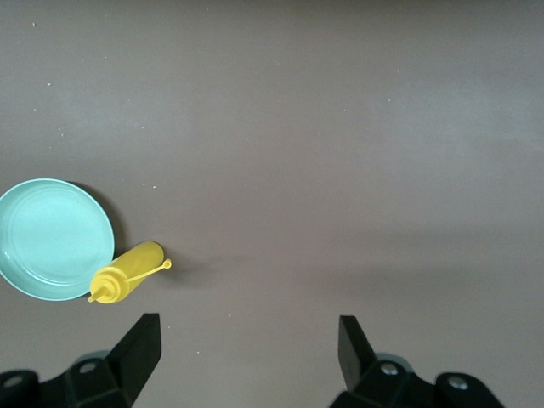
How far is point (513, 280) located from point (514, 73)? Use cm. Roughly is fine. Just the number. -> 34
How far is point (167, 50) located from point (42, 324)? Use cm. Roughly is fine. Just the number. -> 50
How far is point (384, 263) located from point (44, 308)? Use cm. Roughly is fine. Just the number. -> 58
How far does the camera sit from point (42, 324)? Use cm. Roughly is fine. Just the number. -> 56
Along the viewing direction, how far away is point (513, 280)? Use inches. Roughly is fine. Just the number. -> 22
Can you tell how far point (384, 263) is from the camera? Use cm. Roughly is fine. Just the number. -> 55
